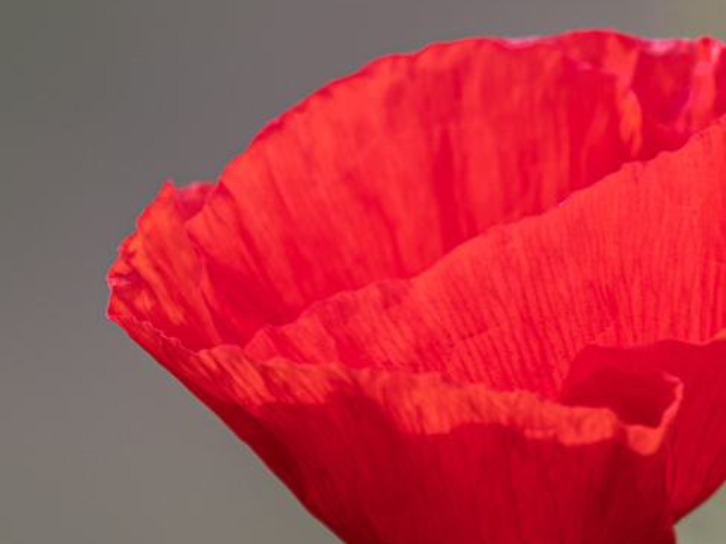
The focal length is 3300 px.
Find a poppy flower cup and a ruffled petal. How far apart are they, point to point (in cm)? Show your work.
Poppy flower cup: pixel (505, 298), depth ≈ 27.0 cm
Ruffled petal: pixel (453, 471), depth ≈ 26.4 cm
Offset in the image plane ≈ 1.4 cm
Depth offset = 27.0 - 26.4 = 0.6 cm
Total distance = sqrt(offset in the image plane^2 + depth offset^2) = sqrt(1.4^2 + 0.6^2) = 1.5 cm
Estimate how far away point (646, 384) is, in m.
0.267
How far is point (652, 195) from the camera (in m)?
0.267
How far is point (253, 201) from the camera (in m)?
0.279
